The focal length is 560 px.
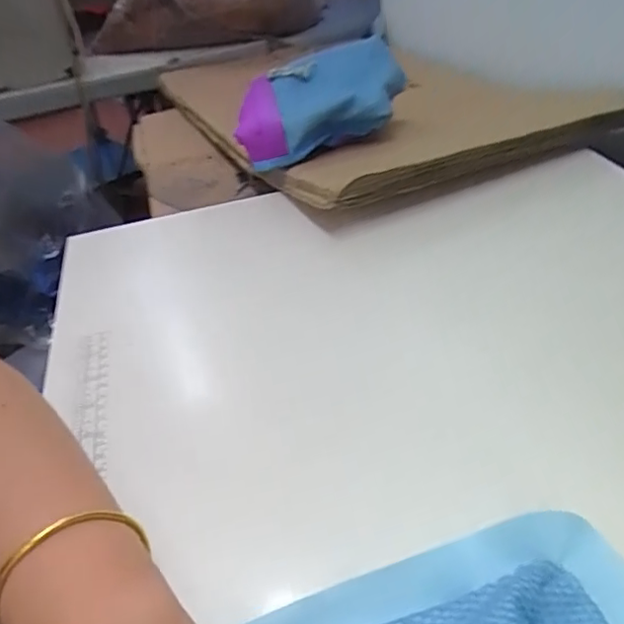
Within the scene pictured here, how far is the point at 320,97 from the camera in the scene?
1.925ft

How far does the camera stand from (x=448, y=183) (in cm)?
53.2

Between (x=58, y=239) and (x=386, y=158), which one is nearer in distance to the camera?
(x=386, y=158)

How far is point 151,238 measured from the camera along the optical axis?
1.822 ft

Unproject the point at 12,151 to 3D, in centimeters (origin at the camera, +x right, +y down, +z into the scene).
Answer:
(-47.2, -25.3, 88.7)

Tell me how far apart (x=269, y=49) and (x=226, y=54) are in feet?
0.43

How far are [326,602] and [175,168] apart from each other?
624mm

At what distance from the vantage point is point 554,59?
1.37 meters

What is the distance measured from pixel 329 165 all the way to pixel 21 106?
676 mm

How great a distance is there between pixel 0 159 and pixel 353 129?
2.064 ft

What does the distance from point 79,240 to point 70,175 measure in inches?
15.70

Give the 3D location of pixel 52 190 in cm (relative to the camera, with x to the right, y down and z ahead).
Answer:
(-43.8, -20.6, 95.2)

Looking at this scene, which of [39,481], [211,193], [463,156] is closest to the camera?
[39,481]

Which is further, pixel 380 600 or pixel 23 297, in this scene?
pixel 23 297

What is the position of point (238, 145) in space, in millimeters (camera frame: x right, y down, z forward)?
(-76, -172, 583)

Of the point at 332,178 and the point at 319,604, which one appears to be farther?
the point at 332,178

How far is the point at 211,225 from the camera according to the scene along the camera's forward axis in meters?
0.55

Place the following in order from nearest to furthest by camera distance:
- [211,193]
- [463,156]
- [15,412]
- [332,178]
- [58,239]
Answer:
[15,412] → [463,156] → [332,178] → [211,193] → [58,239]

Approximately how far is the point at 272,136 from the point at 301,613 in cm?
45.9

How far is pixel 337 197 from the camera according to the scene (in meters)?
0.48

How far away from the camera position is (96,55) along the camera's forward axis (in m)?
1.20

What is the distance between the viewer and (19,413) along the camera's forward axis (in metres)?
0.27

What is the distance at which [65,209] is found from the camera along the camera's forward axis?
998 millimetres
